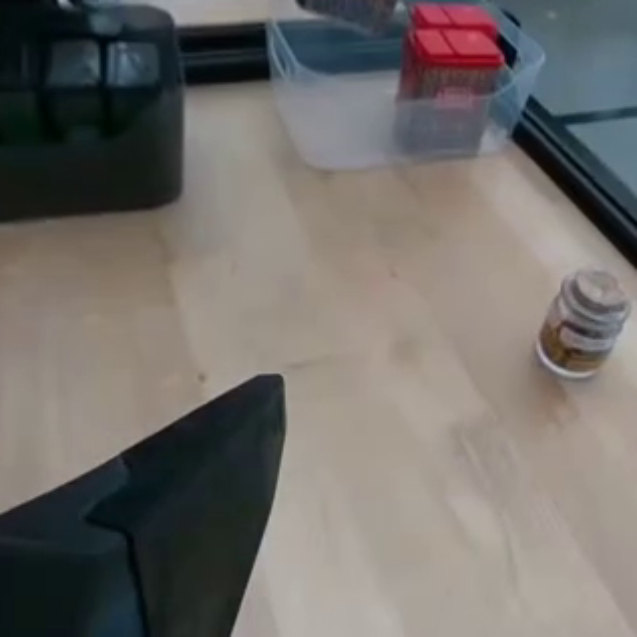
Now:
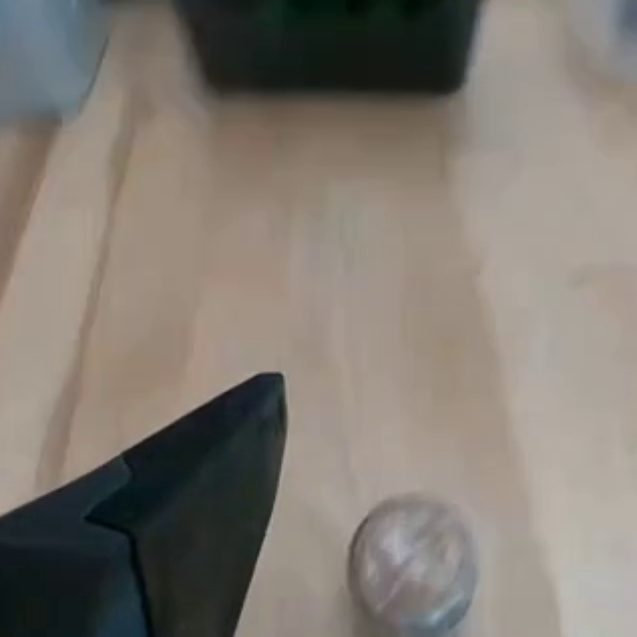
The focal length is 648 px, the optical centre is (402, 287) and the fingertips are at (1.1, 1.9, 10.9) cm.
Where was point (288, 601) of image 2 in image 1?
out of view
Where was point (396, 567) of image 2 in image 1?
out of view
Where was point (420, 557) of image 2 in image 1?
out of view
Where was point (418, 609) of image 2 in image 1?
out of view
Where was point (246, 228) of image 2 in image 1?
out of view
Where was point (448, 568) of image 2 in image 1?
out of view
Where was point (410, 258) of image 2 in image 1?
[133, 375]
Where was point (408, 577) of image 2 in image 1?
out of view
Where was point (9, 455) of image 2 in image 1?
out of view
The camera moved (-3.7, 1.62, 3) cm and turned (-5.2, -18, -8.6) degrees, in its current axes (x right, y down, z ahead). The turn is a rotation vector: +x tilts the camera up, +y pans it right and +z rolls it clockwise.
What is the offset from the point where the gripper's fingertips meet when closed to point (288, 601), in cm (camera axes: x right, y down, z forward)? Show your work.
In image 1: out of view, so can't triangulate
Depth ~ 23.2 cm
Right of the camera ~ -4.1 cm
Down from the camera ~ 11.4 cm
From the fingertips = (right, down, depth) - fingertips = (-4.1, 11.4, 23.2) - (1.1, 1.9, 10.9) = (-5.2, 9.5, 12.3) cm
Would closing now pinch that exact spot? no
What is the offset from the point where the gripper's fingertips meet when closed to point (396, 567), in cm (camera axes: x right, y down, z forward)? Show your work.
In image 1: out of view, so can't triangulate
Depth ~ 18.6 cm
Right of the camera = (x - centre x) * depth / focal length = (396 - 402) * 18.6 / 648 = -0.2 cm
Down from the camera = (y - centre y) * depth / focal length = (567 - 287) * 18.6 / 648 = 8.0 cm
From the fingertips = (right, down, depth) - fingertips = (-0.2, 8.0, 18.6) - (1.1, 1.9, 10.9) = (-1.3, 6.1, 7.7) cm
Would closing now pinch that exact spot? no
